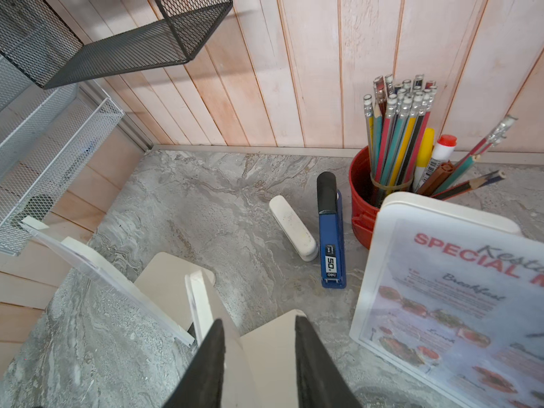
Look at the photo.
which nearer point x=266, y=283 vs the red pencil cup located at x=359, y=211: The red pencil cup located at x=359, y=211.
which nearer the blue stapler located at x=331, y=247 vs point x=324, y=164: The blue stapler located at x=331, y=247.
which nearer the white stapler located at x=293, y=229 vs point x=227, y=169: The white stapler located at x=293, y=229.
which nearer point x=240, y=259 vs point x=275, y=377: Point x=275, y=377.
